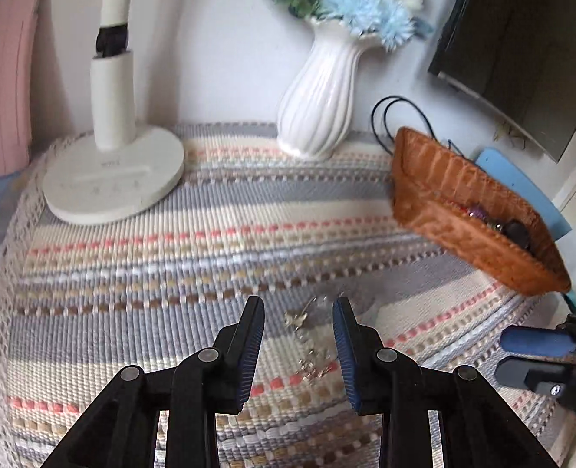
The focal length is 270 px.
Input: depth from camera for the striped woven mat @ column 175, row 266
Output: Roughly 183 mm.
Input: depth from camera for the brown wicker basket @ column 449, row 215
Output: Roughly 210 mm.
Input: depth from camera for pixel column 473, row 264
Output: Roughly 260 mm.
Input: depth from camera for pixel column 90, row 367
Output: Roughly 116 mm.
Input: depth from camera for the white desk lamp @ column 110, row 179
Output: Roughly 205 mm.
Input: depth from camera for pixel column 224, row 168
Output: Roughly 276 mm.
